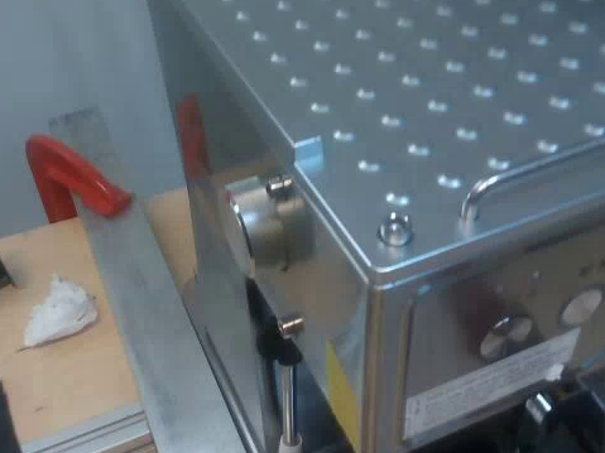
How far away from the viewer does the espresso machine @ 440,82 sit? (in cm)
26.6 centimetres.
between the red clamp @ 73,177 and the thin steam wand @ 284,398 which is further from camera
The red clamp.
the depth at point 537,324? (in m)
0.256 metres.
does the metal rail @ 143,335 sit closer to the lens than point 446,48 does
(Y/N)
N.
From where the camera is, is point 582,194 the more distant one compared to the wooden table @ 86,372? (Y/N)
N.
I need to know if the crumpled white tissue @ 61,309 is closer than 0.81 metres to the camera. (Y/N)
Y.
